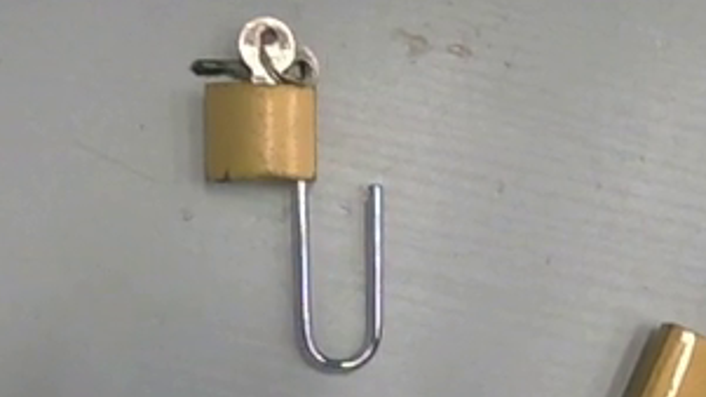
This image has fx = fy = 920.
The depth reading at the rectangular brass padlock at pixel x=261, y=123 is 0.245 m.
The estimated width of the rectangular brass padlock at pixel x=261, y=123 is 0.029 m.
